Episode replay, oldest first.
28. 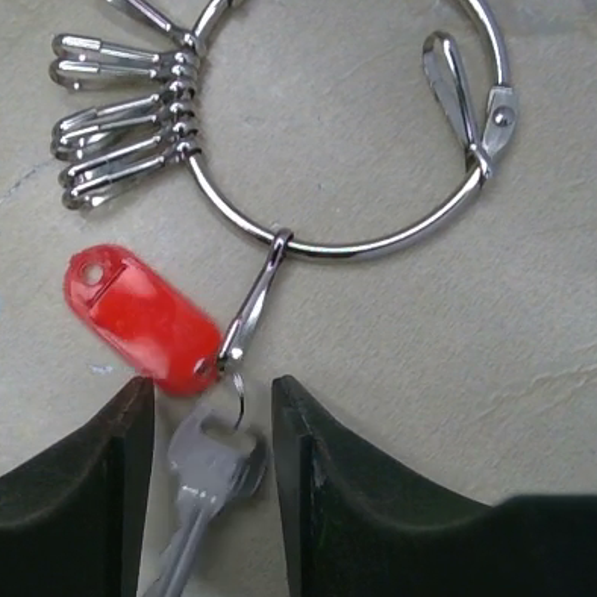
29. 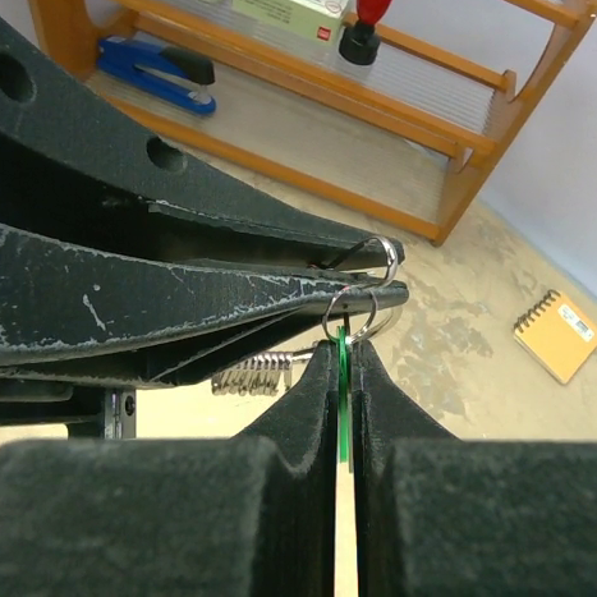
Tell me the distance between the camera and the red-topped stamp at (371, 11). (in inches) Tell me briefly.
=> Close to 19.1 inches.
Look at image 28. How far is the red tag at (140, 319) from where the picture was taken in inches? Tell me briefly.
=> I'd say 6.0 inches.
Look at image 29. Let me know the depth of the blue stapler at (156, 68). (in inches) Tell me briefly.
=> I'd estimate 23.9 inches.
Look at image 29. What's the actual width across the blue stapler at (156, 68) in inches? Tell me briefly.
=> The blue stapler at (156, 68): about 2.5 inches.
